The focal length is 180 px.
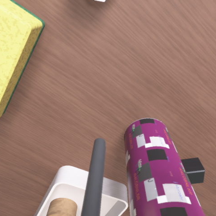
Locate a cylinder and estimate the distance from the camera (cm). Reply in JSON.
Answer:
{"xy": [62, 207], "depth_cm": 26.6}

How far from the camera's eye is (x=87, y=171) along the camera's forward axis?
0.834 feet

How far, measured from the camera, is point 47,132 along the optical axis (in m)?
0.222

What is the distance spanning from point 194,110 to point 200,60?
0.057 meters

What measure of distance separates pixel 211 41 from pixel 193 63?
0.97 inches

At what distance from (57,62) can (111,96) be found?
0.064 m

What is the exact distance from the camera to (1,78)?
153 mm

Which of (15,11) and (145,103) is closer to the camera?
(15,11)

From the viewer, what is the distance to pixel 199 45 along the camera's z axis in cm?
16.7

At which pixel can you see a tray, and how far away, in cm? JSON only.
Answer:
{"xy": [78, 194], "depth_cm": 27.4}

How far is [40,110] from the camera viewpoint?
207mm

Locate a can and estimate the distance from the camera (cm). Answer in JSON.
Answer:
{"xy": [156, 173], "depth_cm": 13.7}

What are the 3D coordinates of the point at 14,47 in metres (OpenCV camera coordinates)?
(-0.070, -0.046, 0.141)

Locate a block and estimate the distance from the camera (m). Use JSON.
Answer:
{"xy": [194, 170], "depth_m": 0.220}

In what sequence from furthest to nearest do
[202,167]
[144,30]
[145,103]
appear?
[202,167] > [145,103] > [144,30]

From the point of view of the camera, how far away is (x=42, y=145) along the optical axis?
0.233 m

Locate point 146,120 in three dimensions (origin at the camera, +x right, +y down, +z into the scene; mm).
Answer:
(43, 14, 200)

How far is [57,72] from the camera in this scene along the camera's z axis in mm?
185

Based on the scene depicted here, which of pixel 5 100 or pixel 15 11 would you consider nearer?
pixel 15 11

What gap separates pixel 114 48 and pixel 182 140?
0.140m

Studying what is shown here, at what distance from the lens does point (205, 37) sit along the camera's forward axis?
164mm
